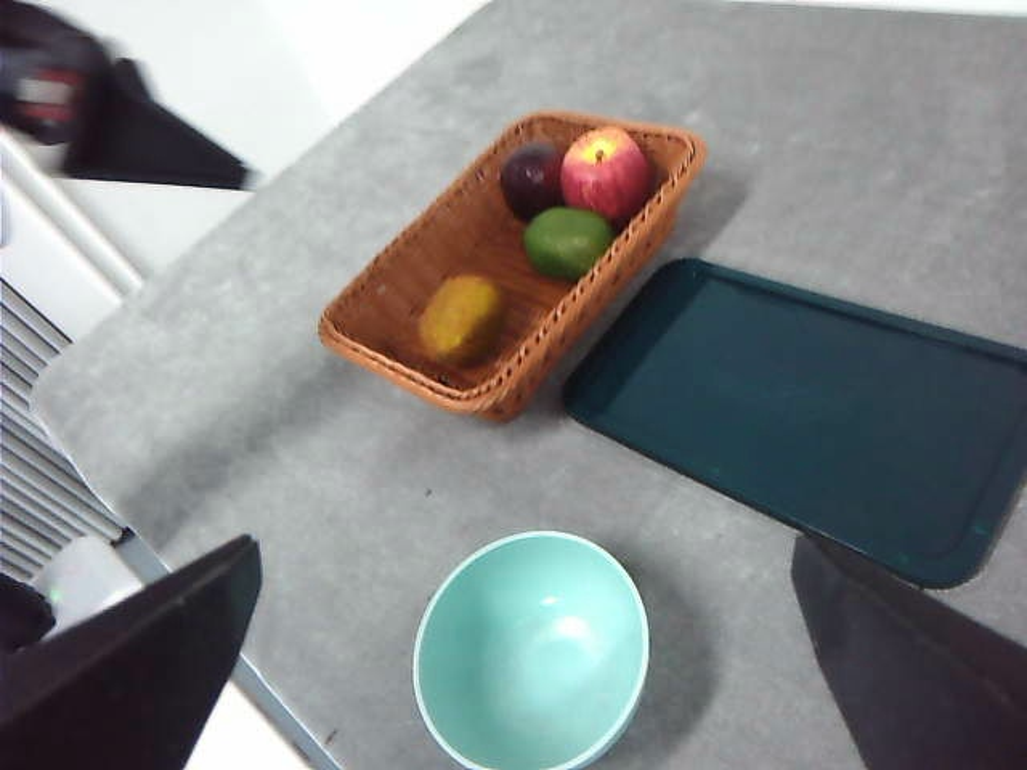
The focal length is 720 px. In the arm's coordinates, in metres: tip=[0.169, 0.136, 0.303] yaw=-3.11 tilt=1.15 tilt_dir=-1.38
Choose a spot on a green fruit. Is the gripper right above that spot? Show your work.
Green fruit: pixel (565, 239)
Spot straight below the gripper: below the image
Gap right in the image ≈ -0.042 m
Gap up in the image ≈ 0.379 m
Image right, in the arm's axes = (cos(yaw), sin(yaw)) = (cos(-3.11), sin(-3.11)) = (-1.000, -0.032)
Image up, in the arm's axes = (-sin(yaw), cos(yaw)) = (0.032, -1.000)
Move = gap right * image right + gap up * image up = -0.042 * (-1.000, -0.032) + 0.379 * (0.032, -1.000) = (0.054, -0.378) m
Goal = tip + move = (0.169, 0.136) + (0.054, -0.378) = (0.223, -0.242) m
Distance to move = sqrt(0.054^2 + (-0.378)^2) = 0.382 m
Lined up (within 0.02 m)? 0.382 >= 0.02, so no
